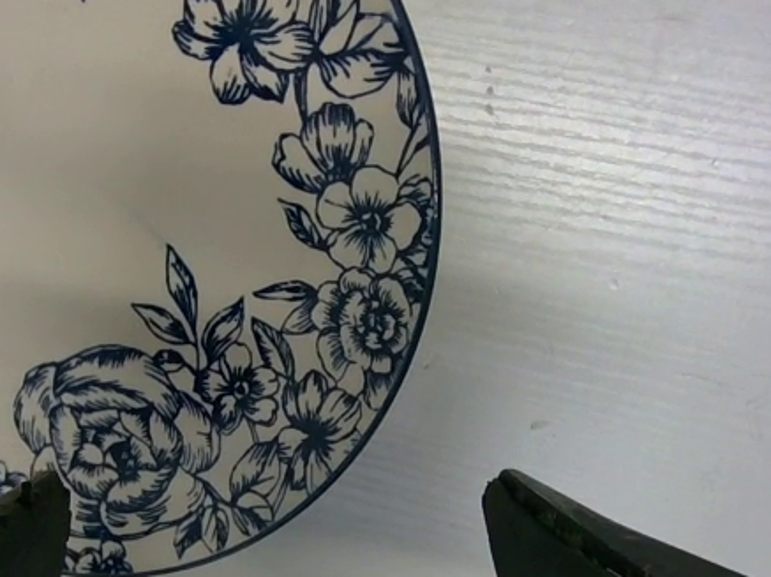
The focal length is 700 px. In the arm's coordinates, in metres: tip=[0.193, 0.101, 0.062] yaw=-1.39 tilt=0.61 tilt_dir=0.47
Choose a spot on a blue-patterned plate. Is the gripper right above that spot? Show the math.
Blue-patterned plate: at (82, 212)
Spot straight below the gripper: (304, 427)
Offset right in the picture ≈ -0.067 m
Offset up in the picture ≈ 0.056 m
Picture right, in the arm's axes = (cos(yaw), sin(yaw)) = (cos(-1.39), sin(-1.39)) = (0.180, -0.984)
Picture up, in the arm's axes = (-sin(yaw), cos(yaw)) = (0.984, 0.180)
Move = offset right × picture right + offset up × picture up = -0.067 × (0.180, -0.984) + 0.056 × (0.984, 0.180) = (0.043, 0.076) m
Target = tip + move = (0.193, 0.101) + (0.043, 0.076) = (0.236, 0.177) m
Distance to move = √(0.043² + 0.076²) = 0.087 m
Lined up (within 0.02 m)? 0.087 ≥ 0.02, so no
